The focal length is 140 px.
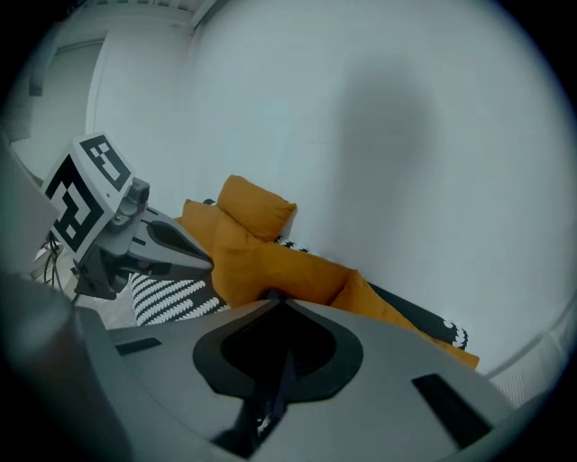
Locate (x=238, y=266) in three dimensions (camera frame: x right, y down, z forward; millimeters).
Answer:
(-158, 111, 411)

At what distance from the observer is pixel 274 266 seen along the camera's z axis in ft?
1.20

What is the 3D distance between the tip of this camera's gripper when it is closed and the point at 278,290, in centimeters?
27.1

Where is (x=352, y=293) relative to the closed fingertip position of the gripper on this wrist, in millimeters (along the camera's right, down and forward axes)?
(138, 74, 145)

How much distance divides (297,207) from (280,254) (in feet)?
0.60

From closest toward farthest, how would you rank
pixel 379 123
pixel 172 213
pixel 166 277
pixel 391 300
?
1. pixel 166 277
2. pixel 379 123
3. pixel 391 300
4. pixel 172 213

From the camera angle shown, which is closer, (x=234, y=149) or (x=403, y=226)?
(x=403, y=226)

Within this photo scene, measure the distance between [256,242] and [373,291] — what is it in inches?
13.77

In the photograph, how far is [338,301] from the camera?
0.28 metres

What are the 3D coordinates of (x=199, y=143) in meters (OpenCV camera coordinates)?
(-0.637, -0.632, 0.779)

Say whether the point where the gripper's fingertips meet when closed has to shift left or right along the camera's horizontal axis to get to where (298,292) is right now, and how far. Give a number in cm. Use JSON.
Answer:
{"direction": "right", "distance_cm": 3.4}

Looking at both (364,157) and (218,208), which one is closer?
(364,157)

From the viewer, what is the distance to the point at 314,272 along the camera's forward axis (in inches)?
13.09

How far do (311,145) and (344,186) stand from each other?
0.536 ft

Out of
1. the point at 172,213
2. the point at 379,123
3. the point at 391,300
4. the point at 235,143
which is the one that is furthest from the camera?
the point at 172,213

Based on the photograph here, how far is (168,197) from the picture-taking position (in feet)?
3.65

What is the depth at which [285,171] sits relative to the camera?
0.46 meters

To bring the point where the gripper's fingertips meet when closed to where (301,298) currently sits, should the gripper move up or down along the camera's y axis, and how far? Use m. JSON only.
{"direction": "down", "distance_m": 0.118}

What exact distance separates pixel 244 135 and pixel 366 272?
71.9cm

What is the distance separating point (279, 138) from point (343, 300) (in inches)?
20.78

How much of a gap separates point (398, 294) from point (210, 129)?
1214 millimetres

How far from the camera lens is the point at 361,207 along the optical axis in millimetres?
346

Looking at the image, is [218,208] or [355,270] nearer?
[355,270]

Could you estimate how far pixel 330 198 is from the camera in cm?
39.4

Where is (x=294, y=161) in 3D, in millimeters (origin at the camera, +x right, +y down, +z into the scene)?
(20, -236, 425)

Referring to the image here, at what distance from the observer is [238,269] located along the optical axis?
0.41 meters

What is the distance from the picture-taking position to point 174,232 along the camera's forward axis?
0.470 ft
